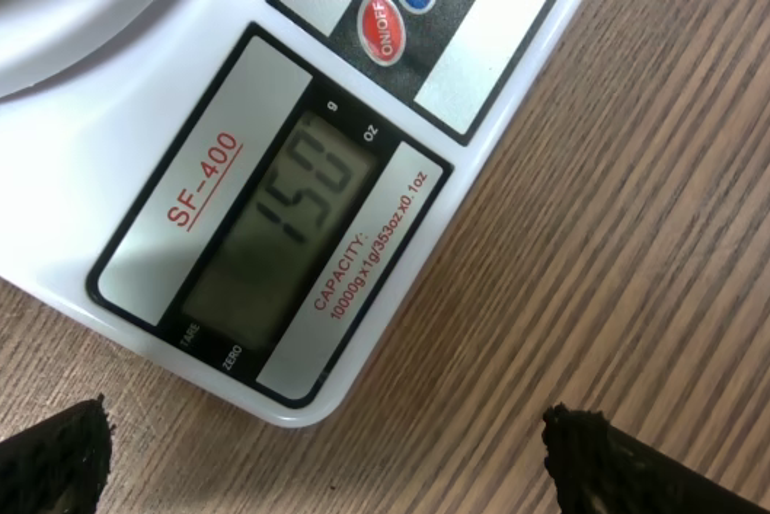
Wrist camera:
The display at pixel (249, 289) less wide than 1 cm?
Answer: no
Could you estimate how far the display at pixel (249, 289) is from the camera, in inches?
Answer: Its depth is about 4.1 in.
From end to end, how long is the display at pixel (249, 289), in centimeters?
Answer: Best guess, 5.1 cm.
